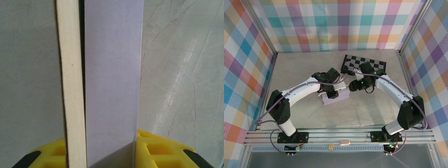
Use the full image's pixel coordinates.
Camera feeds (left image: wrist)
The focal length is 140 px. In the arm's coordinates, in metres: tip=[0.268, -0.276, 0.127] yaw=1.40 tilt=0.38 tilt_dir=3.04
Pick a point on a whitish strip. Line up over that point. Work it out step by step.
Whitish strip: at (71, 88)
Going straight down, the gripper lands at: (111, 136)
Gap right in the picture ~ -0.014 m
Gap up in the picture ~ 0.037 m
Picture right, in the arm's axes = (cos(yaw), sin(yaw)) = (cos(1.40), sin(1.40)) = (0.170, 0.985)
Picture up, in the arm's axes = (-sin(yaw), cos(yaw)) = (-0.985, 0.170)
Move = gap right * picture right + gap up * picture up = -0.014 * (0.170, 0.985) + 0.037 * (-0.985, 0.170) = (-0.039, -0.007) m
Goal = tip + move = (0.268, -0.276) + (-0.039, -0.007) = (0.229, -0.283) m
Distance to move = sqrt((-0.039)**2 + (-0.007)**2) = 0.040 m
Lined up already (within 0.02 m)? 0.040 >= 0.02, so no
